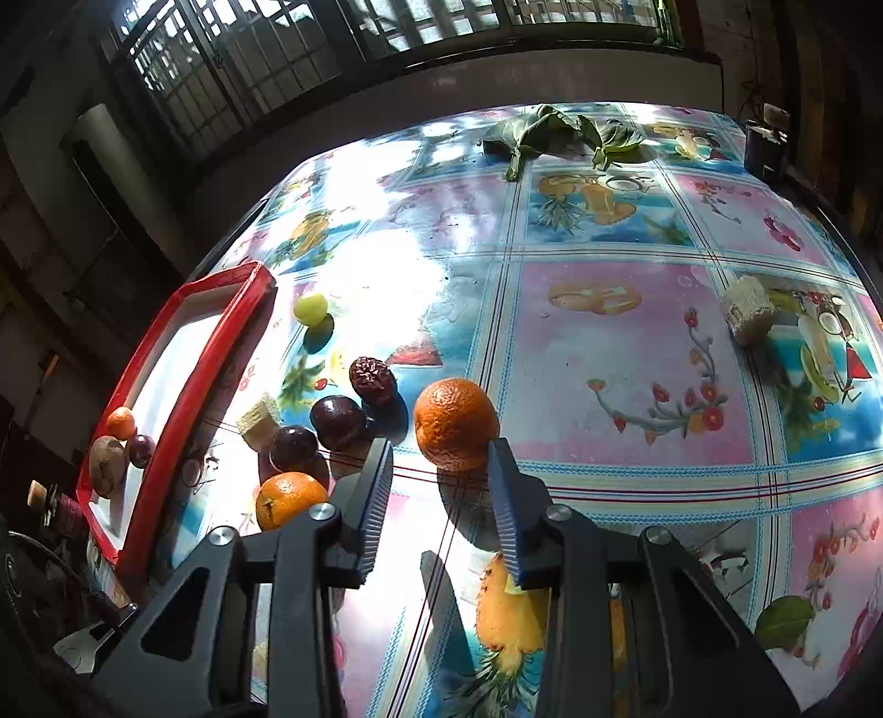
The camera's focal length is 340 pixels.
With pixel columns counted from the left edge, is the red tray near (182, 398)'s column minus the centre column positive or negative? negative
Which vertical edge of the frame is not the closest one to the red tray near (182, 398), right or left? right
